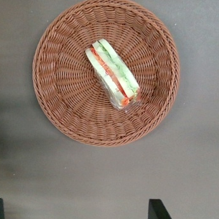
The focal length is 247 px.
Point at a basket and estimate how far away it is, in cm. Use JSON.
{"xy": [63, 105], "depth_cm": 55.2}
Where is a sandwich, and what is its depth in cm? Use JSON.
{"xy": [113, 74], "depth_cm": 45.0}
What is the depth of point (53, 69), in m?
0.533
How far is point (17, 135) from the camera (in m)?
0.597
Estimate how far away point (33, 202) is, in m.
0.649
